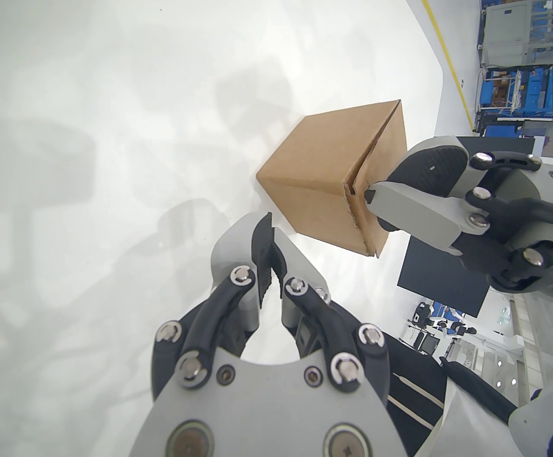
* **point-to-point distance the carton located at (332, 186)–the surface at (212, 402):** 113 millimeters.
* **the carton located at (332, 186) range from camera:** 122 millimeters.
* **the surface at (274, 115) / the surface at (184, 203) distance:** 104 millimeters.
